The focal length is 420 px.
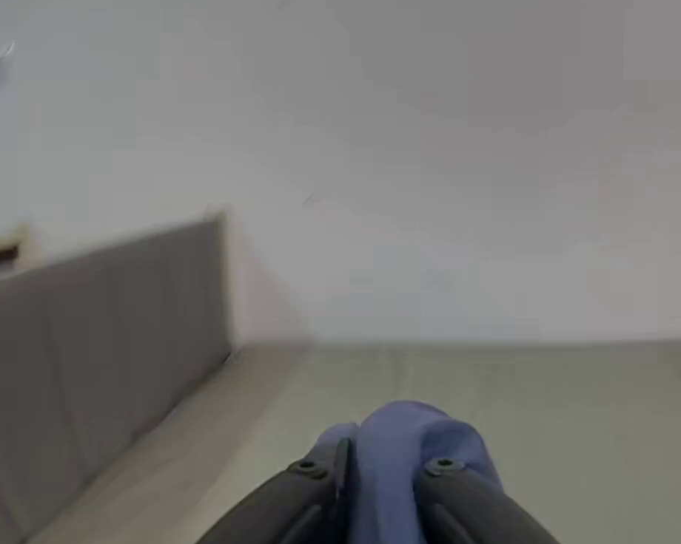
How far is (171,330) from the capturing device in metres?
0.882

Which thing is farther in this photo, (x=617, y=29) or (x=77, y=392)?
(x=617, y=29)

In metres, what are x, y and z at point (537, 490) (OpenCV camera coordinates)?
(0.303, 0.345, 0.553)

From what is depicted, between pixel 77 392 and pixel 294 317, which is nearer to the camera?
pixel 77 392

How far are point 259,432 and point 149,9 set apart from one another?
4.204 feet

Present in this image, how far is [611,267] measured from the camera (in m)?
0.984

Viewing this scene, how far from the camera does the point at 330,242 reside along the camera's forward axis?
1.128 metres

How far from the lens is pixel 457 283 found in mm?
1080

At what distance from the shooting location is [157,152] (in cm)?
118.1

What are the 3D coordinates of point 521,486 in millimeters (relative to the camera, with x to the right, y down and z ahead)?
(280, 342, 568)

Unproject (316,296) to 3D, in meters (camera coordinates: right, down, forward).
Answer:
(-0.067, 0.069, 1.166)

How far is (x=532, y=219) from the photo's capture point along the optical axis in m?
1.007

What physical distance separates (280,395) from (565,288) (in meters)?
0.788

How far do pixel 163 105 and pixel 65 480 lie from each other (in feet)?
3.412

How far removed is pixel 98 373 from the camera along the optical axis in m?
0.638

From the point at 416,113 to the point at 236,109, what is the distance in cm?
49.8

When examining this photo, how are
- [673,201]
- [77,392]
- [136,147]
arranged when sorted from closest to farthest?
[77,392] < [673,201] < [136,147]

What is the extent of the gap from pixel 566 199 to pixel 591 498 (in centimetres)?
74.8

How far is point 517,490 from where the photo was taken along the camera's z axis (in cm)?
56.3

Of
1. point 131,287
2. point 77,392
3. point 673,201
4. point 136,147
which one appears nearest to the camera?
point 77,392

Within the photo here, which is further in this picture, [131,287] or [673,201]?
[673,201]

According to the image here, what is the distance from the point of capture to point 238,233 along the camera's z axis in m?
1.176

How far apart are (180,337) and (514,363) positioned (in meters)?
0.835
